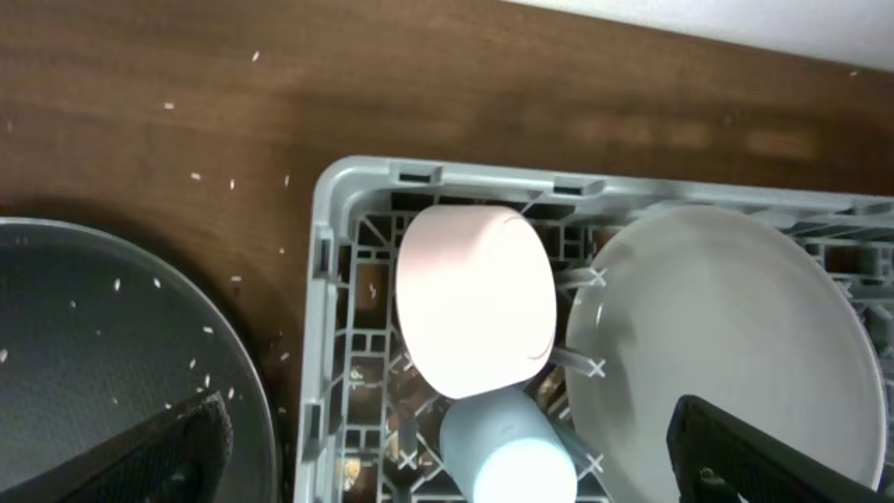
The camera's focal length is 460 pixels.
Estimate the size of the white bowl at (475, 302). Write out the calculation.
Real size ≈ 10.4 cm
Edge pixels: (467, 205), (483, 392)
Size in pixels = √((483 - 467)² + (392 - 205)²) = 188 px
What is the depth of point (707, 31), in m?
0.391
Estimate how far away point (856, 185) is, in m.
0.392
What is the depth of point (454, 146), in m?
0.364
